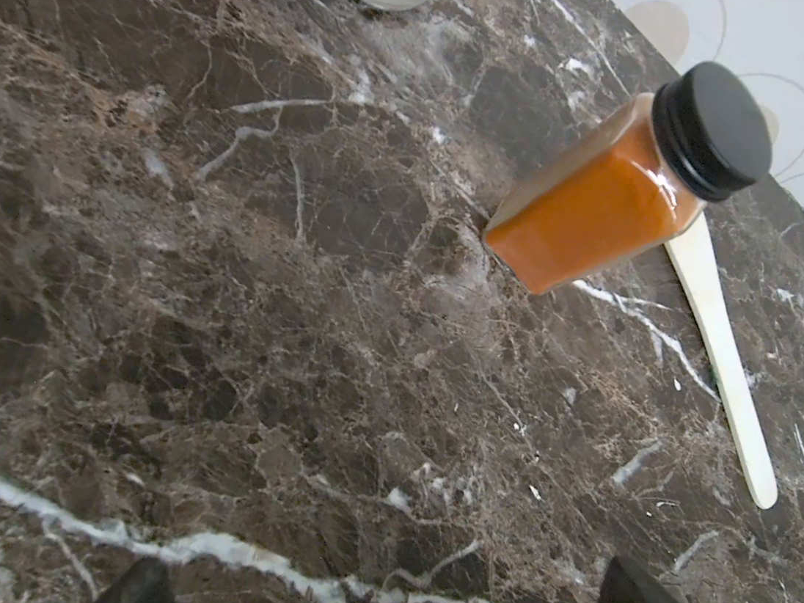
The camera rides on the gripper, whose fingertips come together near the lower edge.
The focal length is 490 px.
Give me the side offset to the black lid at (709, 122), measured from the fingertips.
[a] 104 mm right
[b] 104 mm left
[a] 104 mm right
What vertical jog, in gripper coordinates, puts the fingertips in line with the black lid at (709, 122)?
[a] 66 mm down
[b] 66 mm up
[b] 66 mm up
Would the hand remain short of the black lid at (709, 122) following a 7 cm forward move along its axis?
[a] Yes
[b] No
[a] Yes
